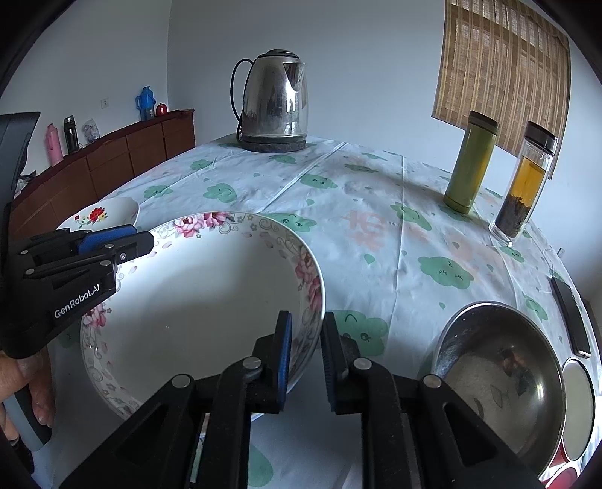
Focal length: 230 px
pixel (348, 147) camera depth ... 55 centimetres.
spatial distance pixel (387, 296) to pixel (419, 113) ... 165 centimetres.
depth at pixel (387, 296) ... 19 centimetres.
depth to pixel (419, 113) ... 122 centimetres.
camera-nearest of pixel (335, 385) and pixel (176, 286) ... Pixel (335, 385).
depth of pixel (452, 358) ... 12 centimetres.
